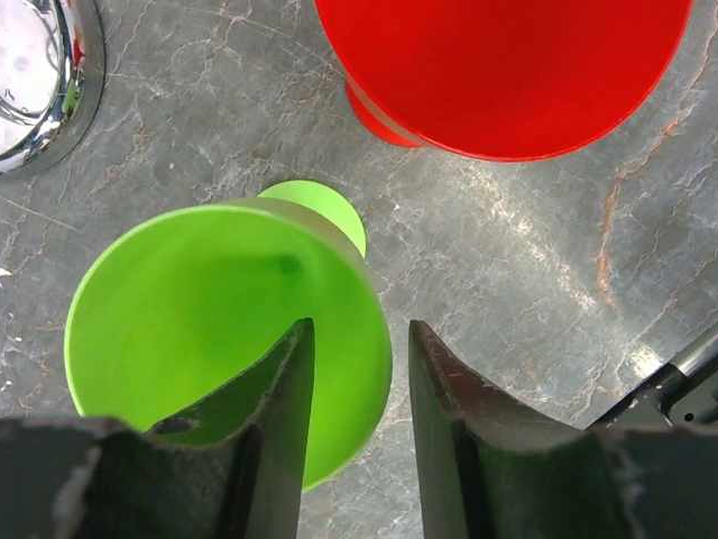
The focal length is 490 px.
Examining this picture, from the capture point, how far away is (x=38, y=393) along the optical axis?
0.309 m

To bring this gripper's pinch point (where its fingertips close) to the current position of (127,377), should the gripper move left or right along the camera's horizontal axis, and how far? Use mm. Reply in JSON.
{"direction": "left", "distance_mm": 69}

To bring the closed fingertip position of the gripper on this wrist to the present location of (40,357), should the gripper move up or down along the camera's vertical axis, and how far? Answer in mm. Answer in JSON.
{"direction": "down", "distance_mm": 36}

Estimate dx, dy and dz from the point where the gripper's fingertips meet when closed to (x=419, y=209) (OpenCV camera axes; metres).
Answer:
(0.033, -0.054, 0.129)

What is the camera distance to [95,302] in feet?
0.406

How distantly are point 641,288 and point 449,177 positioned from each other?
0.137 metres

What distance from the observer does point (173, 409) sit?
6.12 inches

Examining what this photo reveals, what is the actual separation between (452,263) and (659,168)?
0.424 feet

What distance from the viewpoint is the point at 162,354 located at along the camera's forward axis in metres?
0.156

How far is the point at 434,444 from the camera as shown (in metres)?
0.095

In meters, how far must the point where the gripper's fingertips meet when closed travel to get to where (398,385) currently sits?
0.169

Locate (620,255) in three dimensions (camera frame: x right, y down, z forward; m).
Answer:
(0.157, -0.008, 0.285)

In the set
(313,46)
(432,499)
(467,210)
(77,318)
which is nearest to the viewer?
(432,499)

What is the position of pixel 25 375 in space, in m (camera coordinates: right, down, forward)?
(-0.209, 0.066, 0.306)

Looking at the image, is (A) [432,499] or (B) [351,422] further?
(B) [351,422]

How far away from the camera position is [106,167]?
27.4cm

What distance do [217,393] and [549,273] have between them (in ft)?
0.797

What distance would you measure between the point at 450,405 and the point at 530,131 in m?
0.069

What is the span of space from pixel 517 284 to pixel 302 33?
0.186 metres

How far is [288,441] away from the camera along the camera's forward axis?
0.311 feet

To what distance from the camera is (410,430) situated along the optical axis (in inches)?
12.36

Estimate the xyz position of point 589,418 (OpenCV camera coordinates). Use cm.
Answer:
(15.1, 9.7, 31.2)

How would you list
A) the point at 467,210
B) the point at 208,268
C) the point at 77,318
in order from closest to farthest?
the point at 77,318, the point at 208,268, the point at 467,210

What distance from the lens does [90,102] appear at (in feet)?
0.865

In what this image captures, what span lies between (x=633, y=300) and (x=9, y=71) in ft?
1.194

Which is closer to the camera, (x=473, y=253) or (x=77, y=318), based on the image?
(x=77, y=318)

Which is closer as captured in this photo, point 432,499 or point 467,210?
point 432,499
